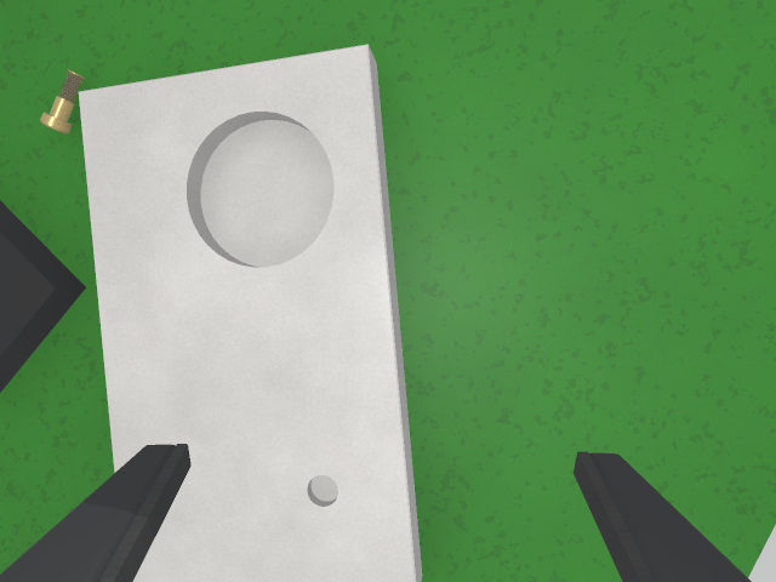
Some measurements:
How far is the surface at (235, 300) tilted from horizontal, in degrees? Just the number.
0

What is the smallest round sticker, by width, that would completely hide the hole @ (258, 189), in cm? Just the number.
5.0

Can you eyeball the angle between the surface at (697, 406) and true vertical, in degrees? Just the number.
90

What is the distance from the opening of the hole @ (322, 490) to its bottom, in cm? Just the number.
0.4

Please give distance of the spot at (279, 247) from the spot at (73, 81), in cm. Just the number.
9.7

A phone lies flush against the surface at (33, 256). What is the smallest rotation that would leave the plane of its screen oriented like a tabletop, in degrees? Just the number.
89

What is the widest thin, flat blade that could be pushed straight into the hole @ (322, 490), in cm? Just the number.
1.0

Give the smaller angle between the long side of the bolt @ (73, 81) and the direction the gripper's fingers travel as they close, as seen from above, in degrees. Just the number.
65

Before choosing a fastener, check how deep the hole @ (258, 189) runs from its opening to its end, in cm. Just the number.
0.9

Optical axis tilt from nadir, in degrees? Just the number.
9

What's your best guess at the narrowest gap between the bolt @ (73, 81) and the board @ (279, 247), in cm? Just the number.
0.9

